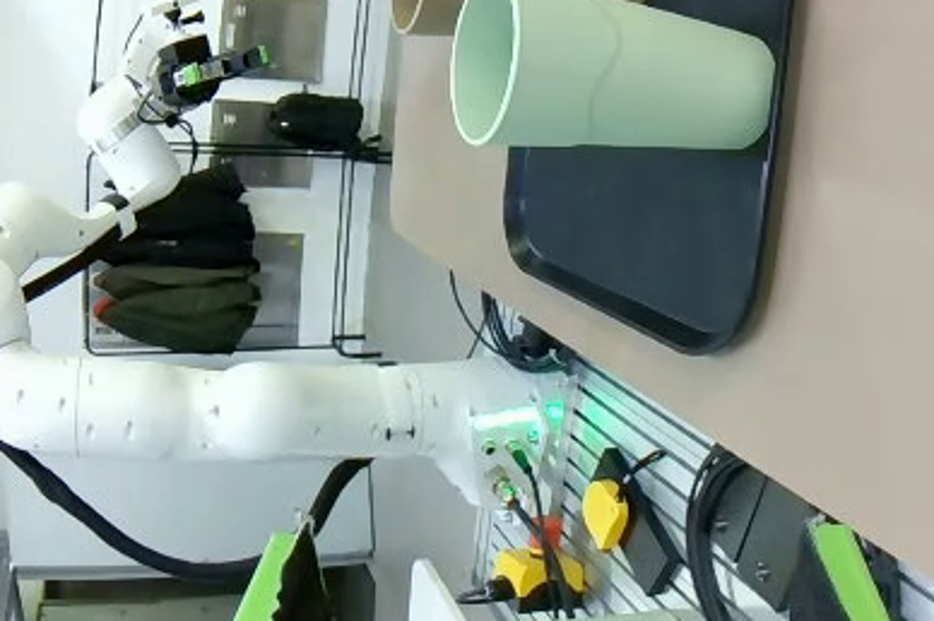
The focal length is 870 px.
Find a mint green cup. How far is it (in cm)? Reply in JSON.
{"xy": [612, 61], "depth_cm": 39.5}
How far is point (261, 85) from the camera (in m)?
4.056
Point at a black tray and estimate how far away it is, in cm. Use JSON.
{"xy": [687, 220], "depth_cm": 53.1}
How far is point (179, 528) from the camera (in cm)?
429.8
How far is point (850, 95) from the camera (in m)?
0.404
